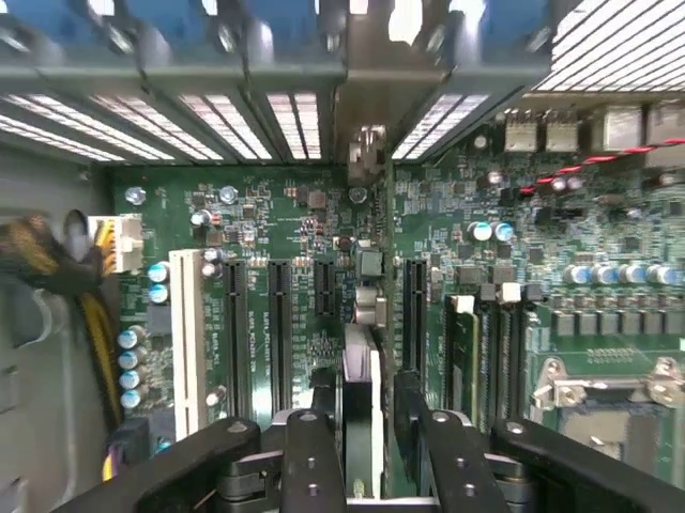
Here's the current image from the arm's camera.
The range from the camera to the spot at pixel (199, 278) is 18.6 centimetres.
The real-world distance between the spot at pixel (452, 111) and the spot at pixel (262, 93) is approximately 5.0 centimetres.
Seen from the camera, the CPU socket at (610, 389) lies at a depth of 19.8 centimetres.
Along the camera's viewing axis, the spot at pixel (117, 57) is 8.1 centimetres out.
